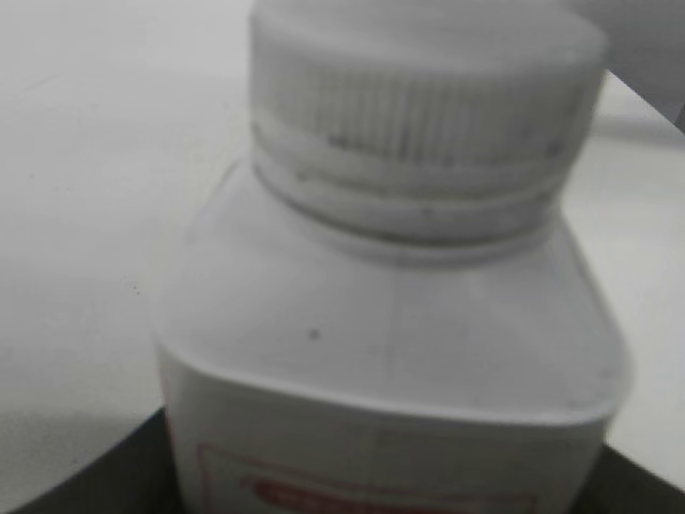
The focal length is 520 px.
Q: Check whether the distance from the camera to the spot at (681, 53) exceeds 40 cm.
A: yes
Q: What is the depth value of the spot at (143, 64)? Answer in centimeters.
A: about 34.7 cm
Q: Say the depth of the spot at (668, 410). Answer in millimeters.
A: about 166 mm
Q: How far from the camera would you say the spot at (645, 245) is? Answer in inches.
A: about 9.4 in
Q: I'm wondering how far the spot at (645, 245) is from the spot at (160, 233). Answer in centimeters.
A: about 21.1 cm
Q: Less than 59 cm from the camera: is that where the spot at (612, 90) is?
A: yes
